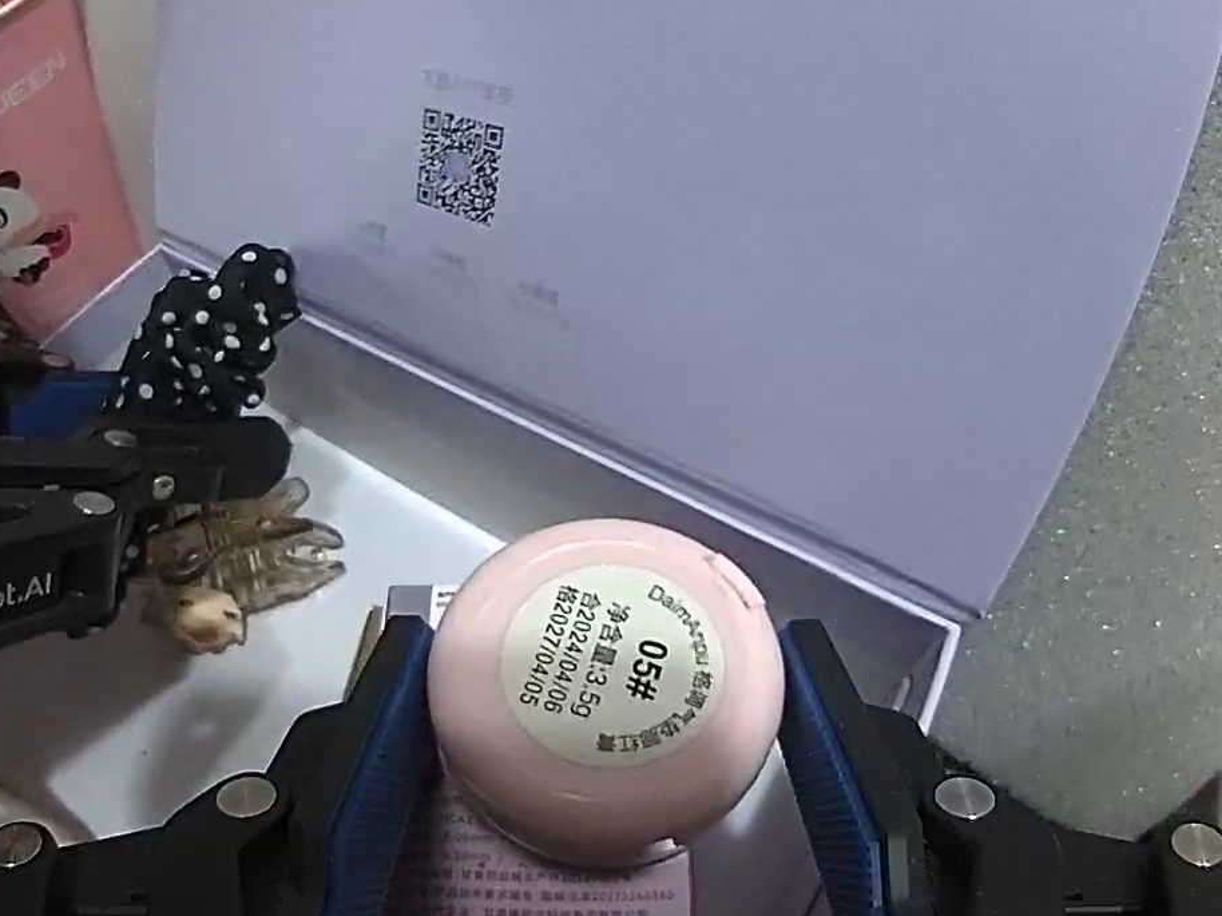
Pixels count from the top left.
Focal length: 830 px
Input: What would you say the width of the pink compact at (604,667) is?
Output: About 0.047 meters
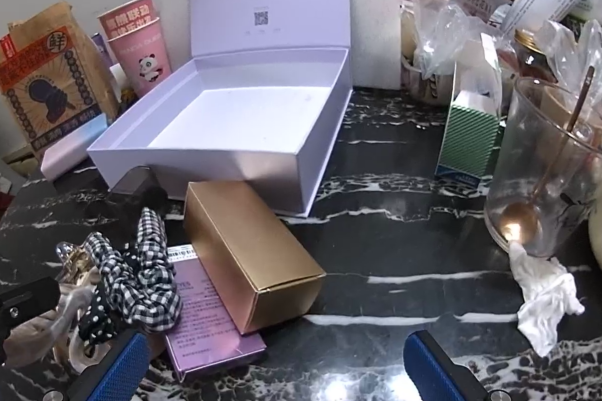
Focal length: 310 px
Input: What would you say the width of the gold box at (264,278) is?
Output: About 0.055 meters
